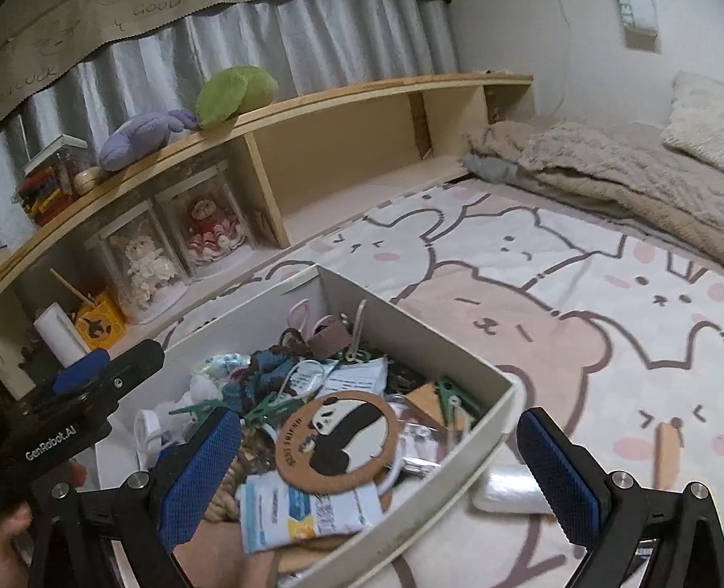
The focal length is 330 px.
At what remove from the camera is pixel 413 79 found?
2.143ft

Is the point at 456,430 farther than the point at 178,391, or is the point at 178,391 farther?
the point at 178,391

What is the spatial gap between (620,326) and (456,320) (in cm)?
23.7

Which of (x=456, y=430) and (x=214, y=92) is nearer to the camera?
(x=456, y=430)

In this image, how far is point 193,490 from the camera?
7.0cm

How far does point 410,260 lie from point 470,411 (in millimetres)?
368

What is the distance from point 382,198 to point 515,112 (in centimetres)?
74.9

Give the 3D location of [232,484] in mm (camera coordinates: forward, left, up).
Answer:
(202, 100, -140)

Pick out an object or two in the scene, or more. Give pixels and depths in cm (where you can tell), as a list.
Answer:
- round panda coaster [337,438]: 21.9 cm
- cartoon animal sheet [615,322]: 34.8 cm
- white cardboard box [489,428]: 19.0 cm
- wooden stick [666,452]
- white wrapped packet [510,491]: 20.0 cm

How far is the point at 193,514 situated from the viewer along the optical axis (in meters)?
0.07

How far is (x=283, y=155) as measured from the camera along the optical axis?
812mm

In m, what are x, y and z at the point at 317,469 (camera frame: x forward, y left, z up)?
(0.196, 0.031, -0.117)

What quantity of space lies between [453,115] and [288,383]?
0.97m

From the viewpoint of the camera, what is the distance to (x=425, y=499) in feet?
0.56

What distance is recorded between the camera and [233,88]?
0.44 meters

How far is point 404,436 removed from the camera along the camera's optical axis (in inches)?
9.20

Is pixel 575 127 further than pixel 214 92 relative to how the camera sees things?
Yes

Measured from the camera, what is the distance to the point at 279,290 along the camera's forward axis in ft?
1.17
